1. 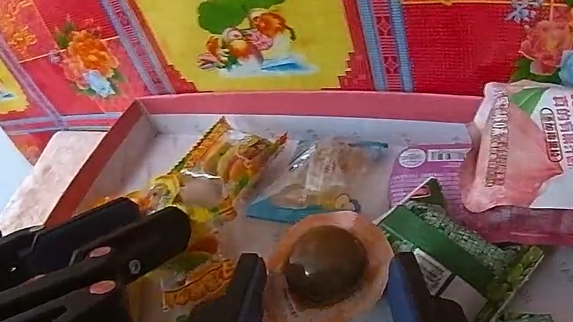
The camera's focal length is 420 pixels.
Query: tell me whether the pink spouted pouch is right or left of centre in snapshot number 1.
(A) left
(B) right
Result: (B)
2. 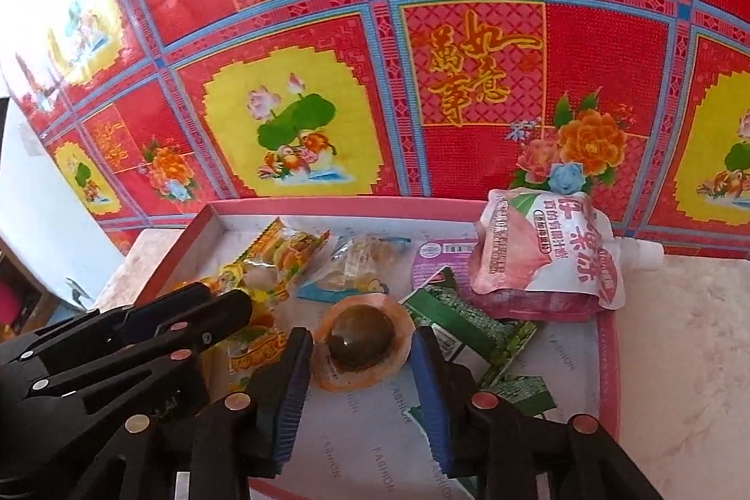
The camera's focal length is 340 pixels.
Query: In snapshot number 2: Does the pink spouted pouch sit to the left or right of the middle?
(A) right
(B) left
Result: (A)
